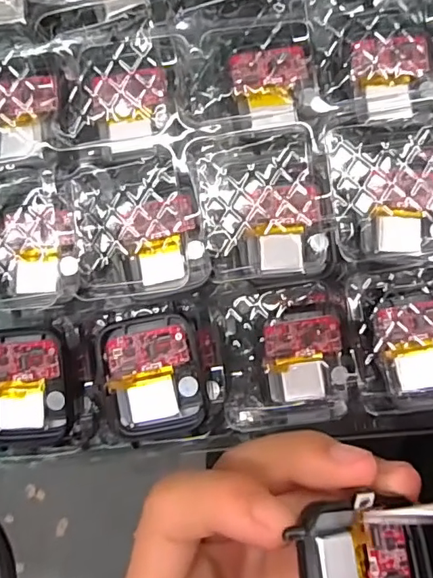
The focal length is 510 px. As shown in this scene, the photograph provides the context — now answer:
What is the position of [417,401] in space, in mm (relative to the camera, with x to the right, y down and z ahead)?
(79, 42, 202)

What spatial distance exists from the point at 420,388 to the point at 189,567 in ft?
0.34

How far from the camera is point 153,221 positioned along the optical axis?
19.1 cm

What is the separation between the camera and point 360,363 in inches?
7.62

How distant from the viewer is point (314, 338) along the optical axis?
0.20 m

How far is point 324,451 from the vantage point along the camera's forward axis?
15.5 centimetres

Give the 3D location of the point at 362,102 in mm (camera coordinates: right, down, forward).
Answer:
(57, -74, 186)

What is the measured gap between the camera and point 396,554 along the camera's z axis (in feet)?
0.50

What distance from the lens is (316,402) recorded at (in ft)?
0.68

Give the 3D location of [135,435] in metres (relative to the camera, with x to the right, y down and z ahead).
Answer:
(-0.029, 0.051, 0.195)

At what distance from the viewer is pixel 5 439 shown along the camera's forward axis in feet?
0.69

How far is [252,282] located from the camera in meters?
0.20

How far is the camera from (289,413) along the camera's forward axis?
0.21 meters

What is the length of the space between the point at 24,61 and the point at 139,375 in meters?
0.13
